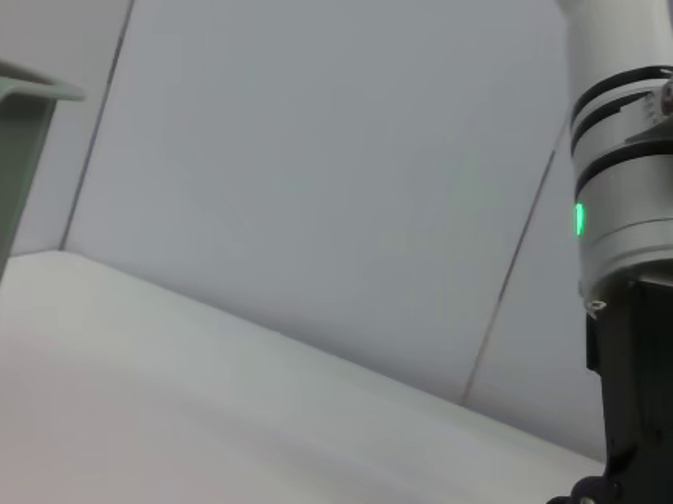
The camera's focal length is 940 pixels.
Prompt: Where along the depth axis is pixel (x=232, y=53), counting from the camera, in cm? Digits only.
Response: 80.4

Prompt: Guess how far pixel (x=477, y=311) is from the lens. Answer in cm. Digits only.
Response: 80.7

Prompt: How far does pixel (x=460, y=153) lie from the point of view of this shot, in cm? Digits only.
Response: 79.1

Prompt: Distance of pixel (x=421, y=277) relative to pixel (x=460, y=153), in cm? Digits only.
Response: 11.0

